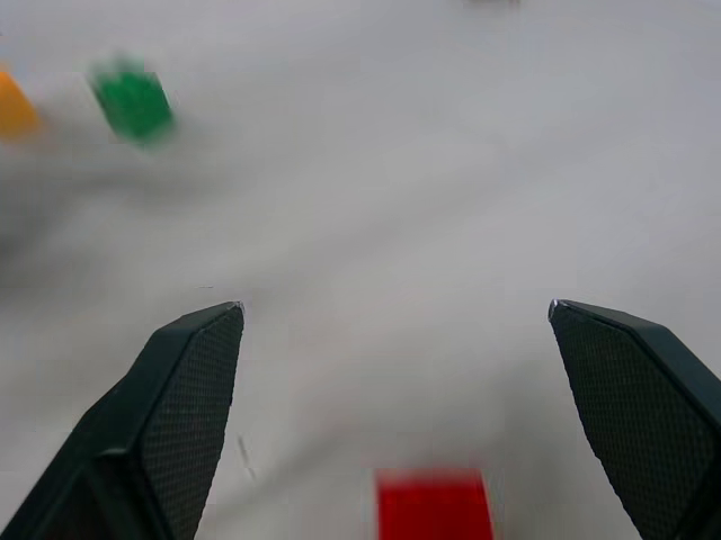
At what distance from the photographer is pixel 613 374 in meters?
0.08

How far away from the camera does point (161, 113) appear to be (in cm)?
28.4

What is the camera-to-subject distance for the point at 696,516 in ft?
0.20

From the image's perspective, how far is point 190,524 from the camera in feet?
0.23

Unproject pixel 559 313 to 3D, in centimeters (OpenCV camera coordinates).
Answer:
(4.6, 1.0, 10.1)

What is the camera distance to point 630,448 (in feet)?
0.24

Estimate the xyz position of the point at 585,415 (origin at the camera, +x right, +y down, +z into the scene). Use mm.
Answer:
(46, 29, 88)

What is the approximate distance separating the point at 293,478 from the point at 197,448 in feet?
0.20

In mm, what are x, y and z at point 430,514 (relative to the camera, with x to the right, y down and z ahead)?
(19, 60, 109)

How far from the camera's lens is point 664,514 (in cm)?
6.6

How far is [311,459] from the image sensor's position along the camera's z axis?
127mm

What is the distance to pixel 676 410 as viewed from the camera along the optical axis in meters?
0.06

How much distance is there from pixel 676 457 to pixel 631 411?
1.0 centimetres

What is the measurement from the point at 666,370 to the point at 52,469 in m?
0.09

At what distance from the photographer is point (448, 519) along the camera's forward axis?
0.11 m

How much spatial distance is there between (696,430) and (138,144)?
30.5cm
